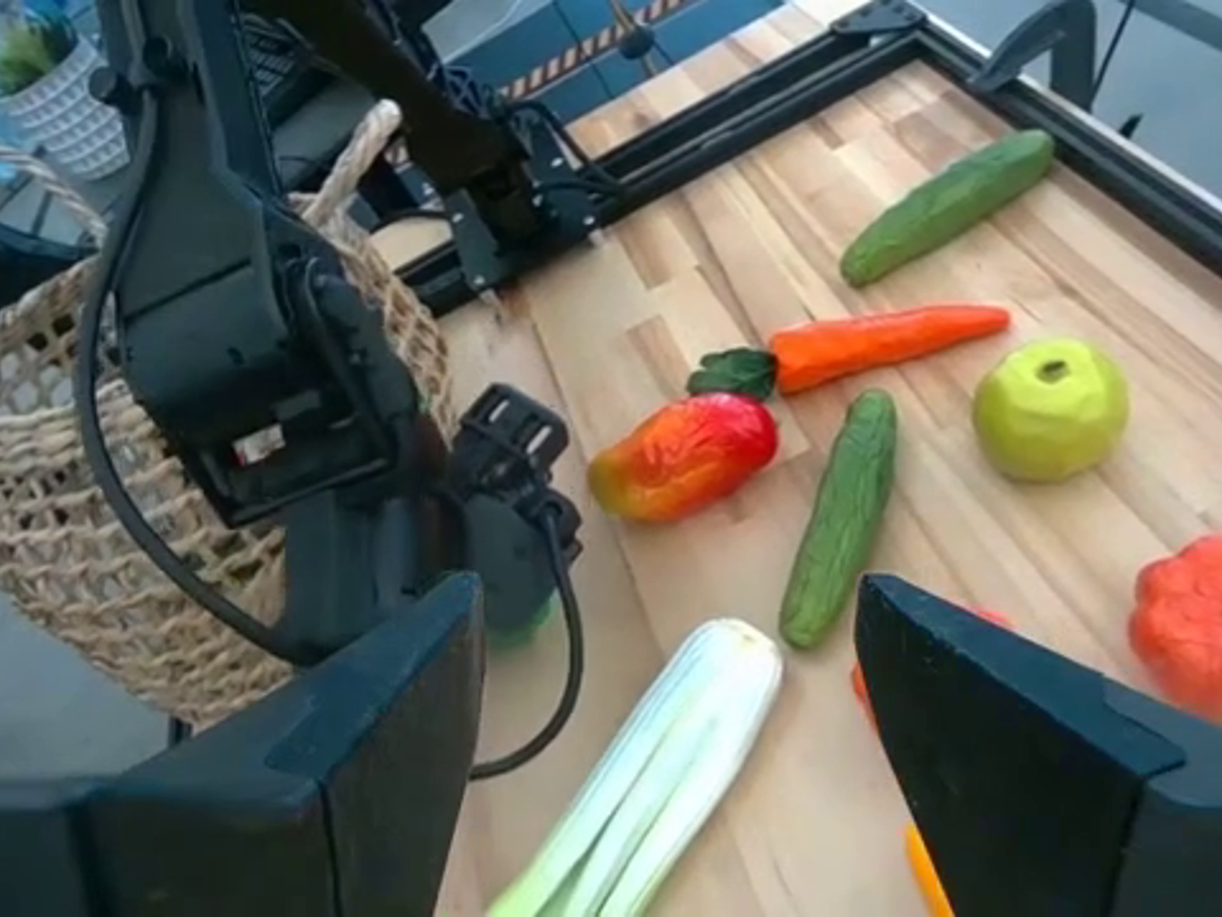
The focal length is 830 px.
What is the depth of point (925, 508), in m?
0.464
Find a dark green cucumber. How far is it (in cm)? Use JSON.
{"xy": [856, 482], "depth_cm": 45.5}
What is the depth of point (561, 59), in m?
2.569
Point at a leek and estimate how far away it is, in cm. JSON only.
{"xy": [670, 765], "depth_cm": 40.3}
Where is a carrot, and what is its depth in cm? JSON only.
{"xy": [833, 347], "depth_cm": 51.7}
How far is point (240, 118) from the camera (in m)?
0.284
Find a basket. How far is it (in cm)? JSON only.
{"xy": [59, 556], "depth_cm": 44.3}
